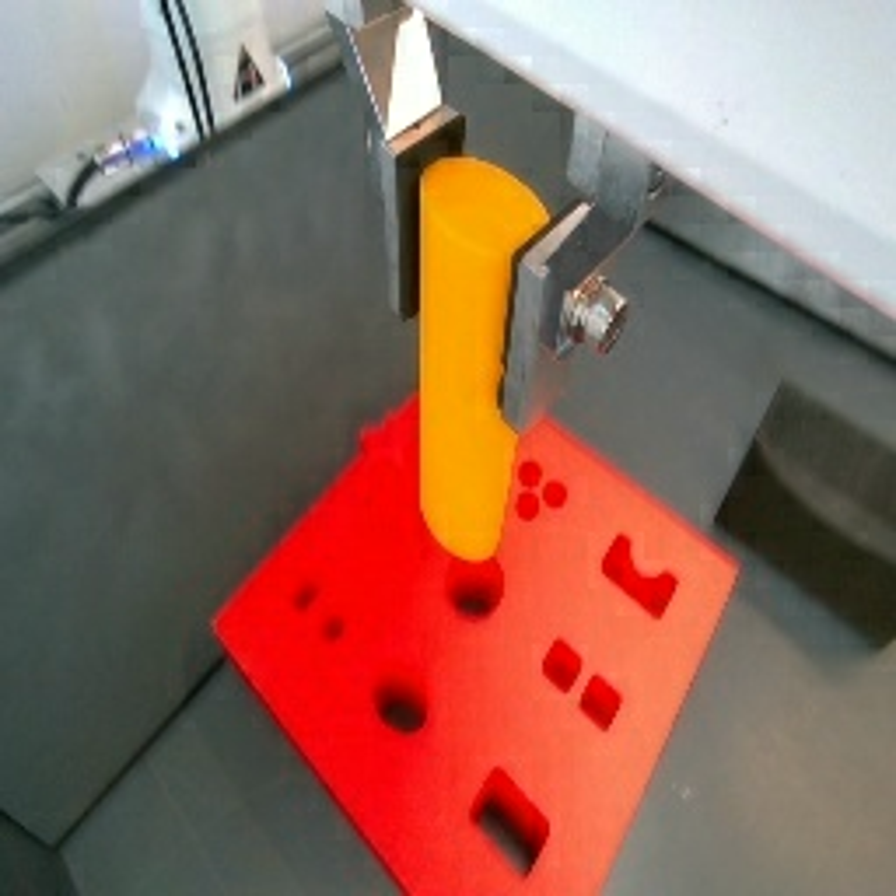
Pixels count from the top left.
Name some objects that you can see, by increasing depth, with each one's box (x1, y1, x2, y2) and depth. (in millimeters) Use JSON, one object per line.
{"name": "red board with holes", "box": [217, 402, 735, 896], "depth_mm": 294}
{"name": "dark gray block", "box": [718, 385, 896, 648], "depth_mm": 417}

